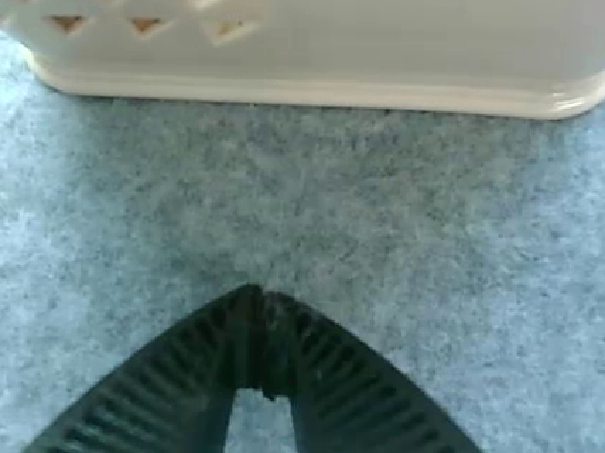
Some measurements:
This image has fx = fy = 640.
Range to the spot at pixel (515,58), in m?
0.119
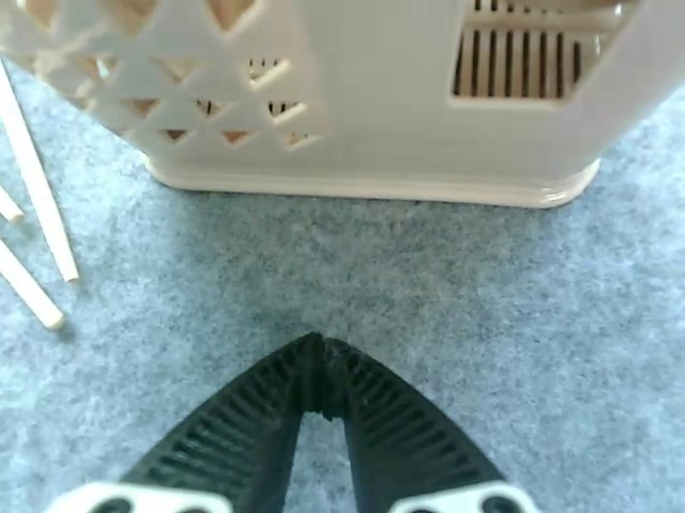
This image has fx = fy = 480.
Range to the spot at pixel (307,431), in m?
0.137
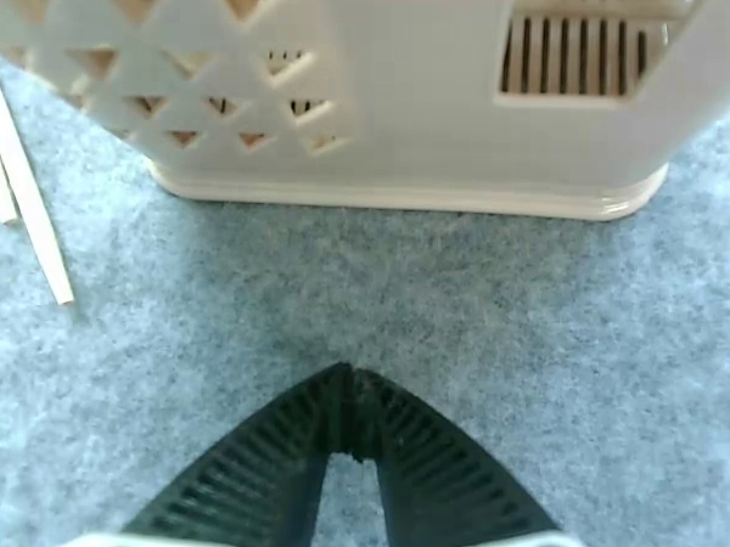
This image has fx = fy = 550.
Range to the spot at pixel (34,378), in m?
0.154
